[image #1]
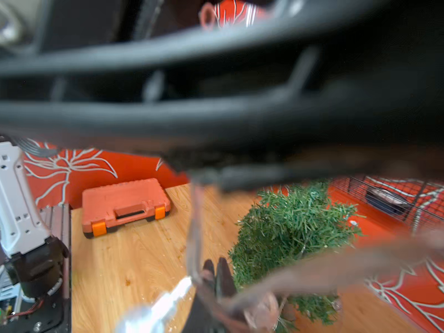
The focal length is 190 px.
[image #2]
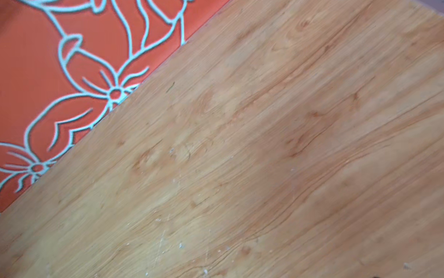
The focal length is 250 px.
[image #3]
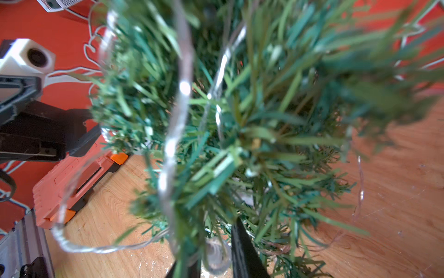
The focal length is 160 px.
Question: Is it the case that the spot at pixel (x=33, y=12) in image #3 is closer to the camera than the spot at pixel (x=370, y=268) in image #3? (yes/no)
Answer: No.

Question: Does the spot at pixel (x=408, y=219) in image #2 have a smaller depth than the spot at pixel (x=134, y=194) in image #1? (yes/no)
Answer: Yes.

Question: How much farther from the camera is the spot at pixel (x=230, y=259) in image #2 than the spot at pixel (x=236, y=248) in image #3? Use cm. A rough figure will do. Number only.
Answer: 15

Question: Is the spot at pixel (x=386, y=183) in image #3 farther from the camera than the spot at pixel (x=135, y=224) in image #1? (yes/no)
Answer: No.

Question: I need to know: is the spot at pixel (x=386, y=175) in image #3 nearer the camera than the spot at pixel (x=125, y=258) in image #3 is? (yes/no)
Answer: Yes.

